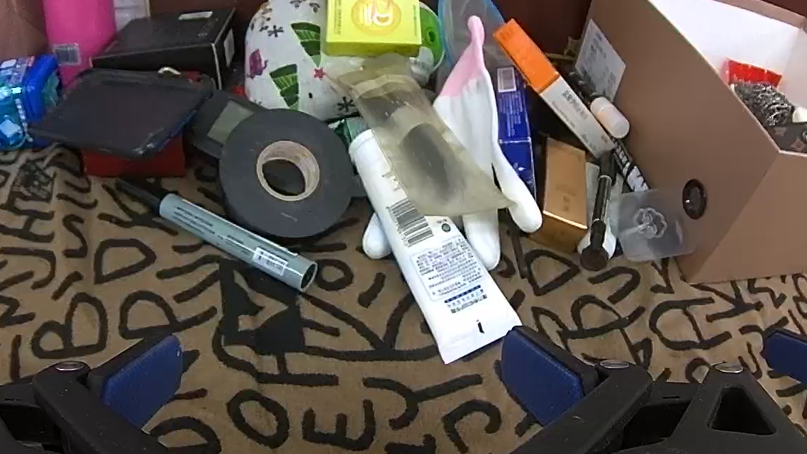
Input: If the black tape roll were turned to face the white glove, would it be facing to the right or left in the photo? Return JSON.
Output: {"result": "right"}
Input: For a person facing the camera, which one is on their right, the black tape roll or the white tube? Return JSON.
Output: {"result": "the black tape roll"}
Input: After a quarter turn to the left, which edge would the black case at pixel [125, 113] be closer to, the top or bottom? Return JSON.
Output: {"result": "bottom"}
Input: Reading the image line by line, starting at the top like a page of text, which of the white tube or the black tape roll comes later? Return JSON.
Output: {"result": "the white tube"}
